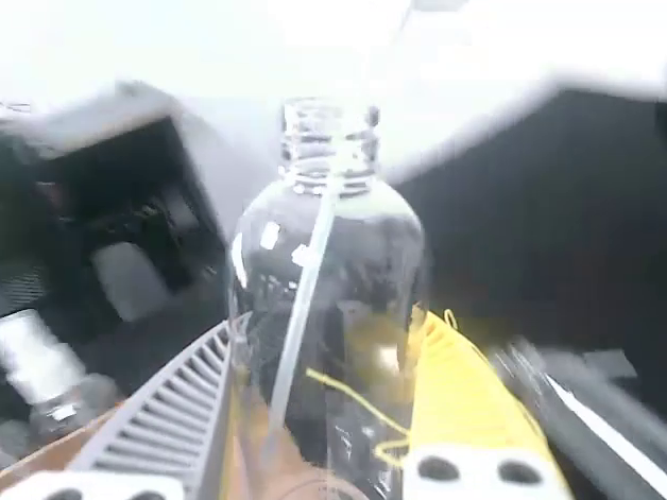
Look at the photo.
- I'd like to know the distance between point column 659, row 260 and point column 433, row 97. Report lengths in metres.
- They're about 0.698 metres apart.
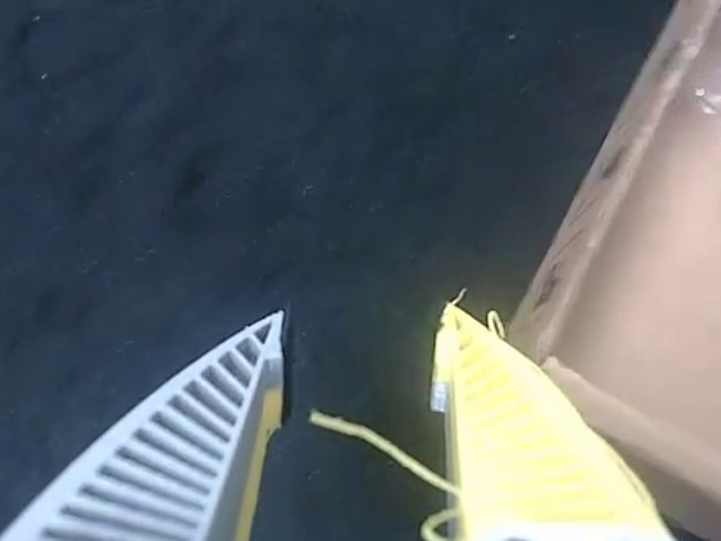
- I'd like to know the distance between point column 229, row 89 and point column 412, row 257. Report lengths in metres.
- They're about 0.073 metres apart.
